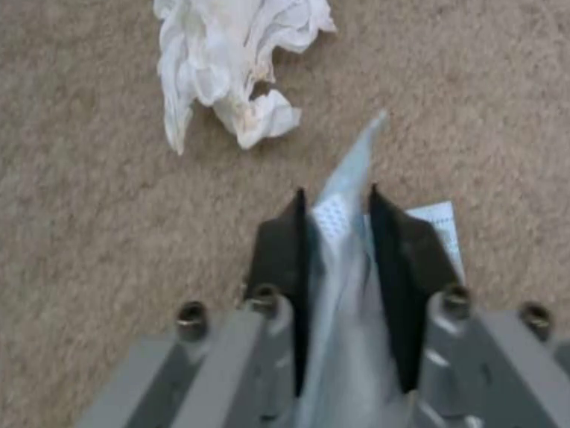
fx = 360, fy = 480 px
Please tell me the depth of the surface at (530, 198) as seen from the camera.
1) 130 millimeters 2) 626 millimeters 3) 371 millimeters 4) 220 millimeters
1)
Which one is more in the foreground, the surface at (156, 28) or the surface at (328, 368)?
1) the surface at (156, 28) 2) the surface at (328, 368)
2)
Determine whether the surface at (314, 214) is located at a distance greater than 200 millimeters from the camera.
1) No 2) Yes
1)
Tell me the distance from the viewpoint to the surface at (431, 95).
1) 344 millimeters 2) 750 millimeters 3) 158 millimeters
3)
